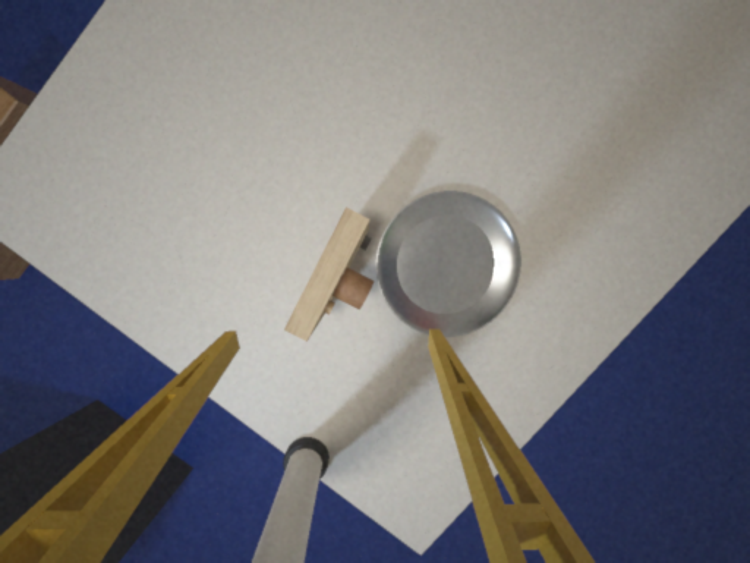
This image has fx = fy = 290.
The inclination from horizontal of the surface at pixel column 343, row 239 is 0 deg.
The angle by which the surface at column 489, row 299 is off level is 22 deg.
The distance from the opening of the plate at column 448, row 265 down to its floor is 2.0 centimeters.
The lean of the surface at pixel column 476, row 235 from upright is 89 deg.
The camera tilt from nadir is 6 deg.
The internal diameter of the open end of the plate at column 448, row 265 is 26.7 centimeters.
